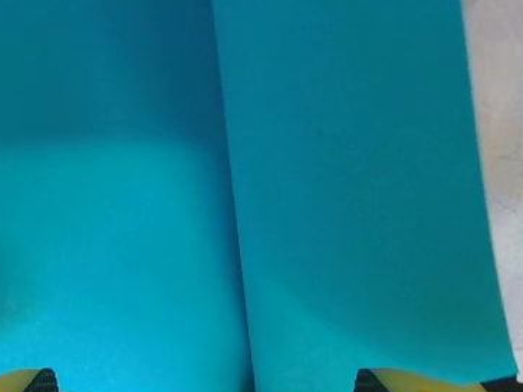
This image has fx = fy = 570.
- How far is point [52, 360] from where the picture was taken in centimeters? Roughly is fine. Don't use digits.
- Twelve centimetres.
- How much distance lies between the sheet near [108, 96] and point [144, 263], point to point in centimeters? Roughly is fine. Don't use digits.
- Four centimetres.
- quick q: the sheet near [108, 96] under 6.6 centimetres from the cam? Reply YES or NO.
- NO.
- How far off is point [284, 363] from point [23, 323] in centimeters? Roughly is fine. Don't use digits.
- Seven centimetres.
